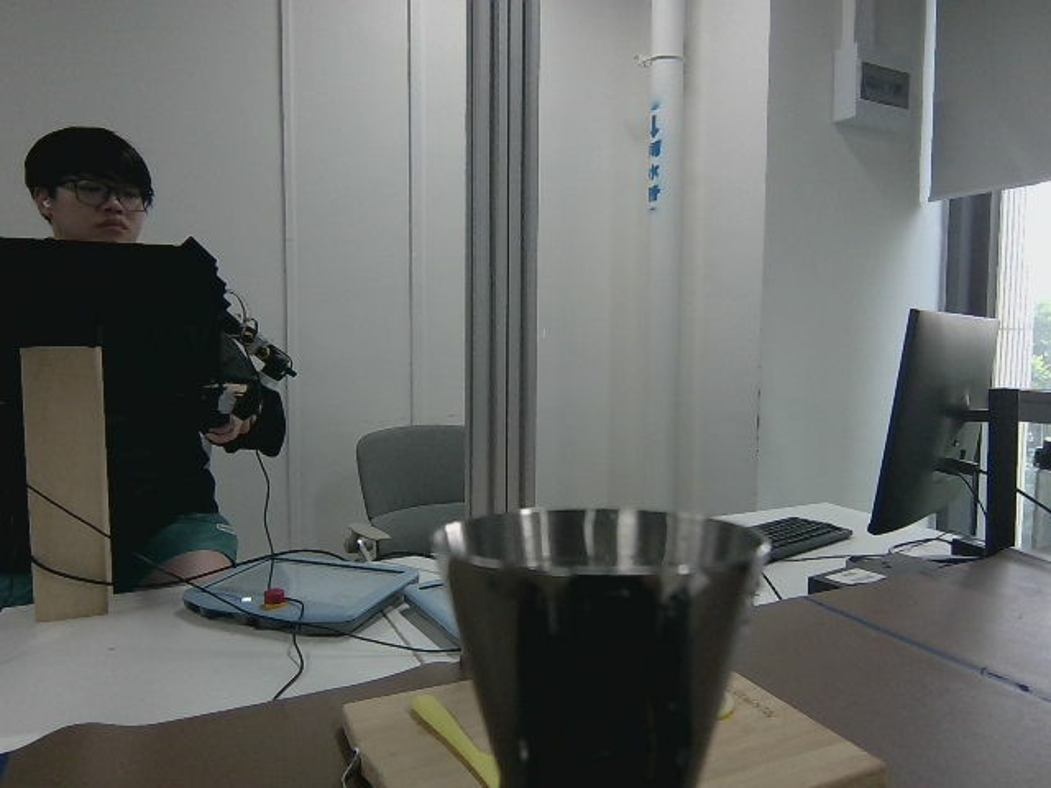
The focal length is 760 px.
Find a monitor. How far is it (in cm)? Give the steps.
Position in the image: (940, 406)
Opposite edges: (919, 520), (958, 315)
Size in the image = √((958 − 919)² + (520 − 315)²) = 209 px
True size ≈ 31.7 cm
Distance = focal length × true size ÷ size in the image = 760 × 31.7 ÷ 209 = 115.3 cm
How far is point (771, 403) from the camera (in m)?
2.559
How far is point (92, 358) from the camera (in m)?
1.107
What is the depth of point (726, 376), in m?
2.642
